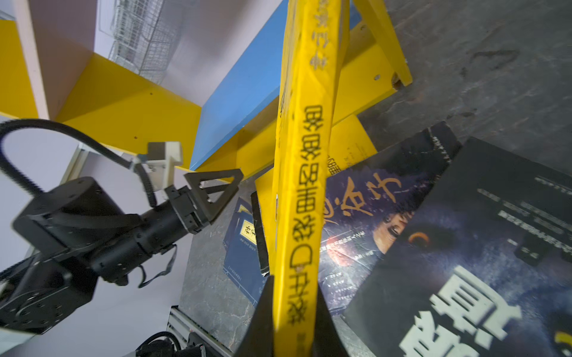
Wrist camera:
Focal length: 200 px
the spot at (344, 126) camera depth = 30.8 centimeters
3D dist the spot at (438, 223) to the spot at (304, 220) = 19.2 centimeters
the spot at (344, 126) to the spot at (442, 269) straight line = 20.2 centimeters
